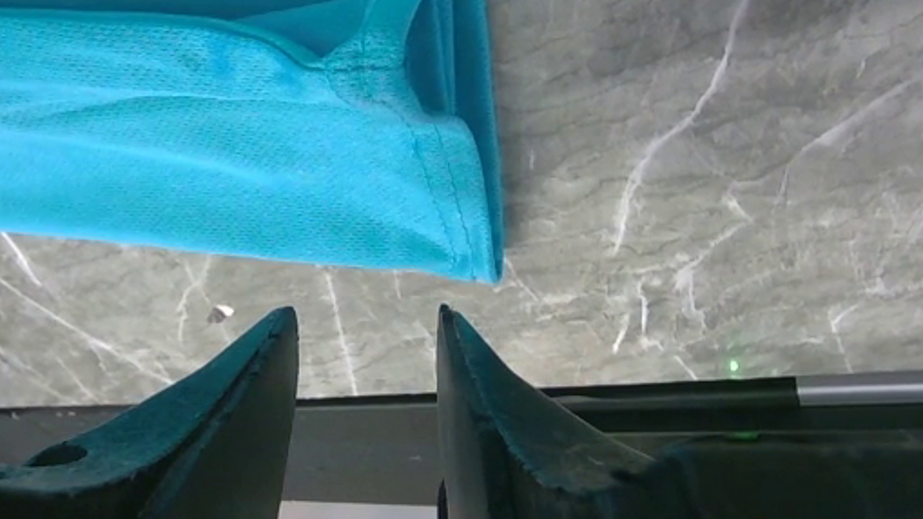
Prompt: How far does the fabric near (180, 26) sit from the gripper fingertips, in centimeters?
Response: The gap is 7.4 centimeters.

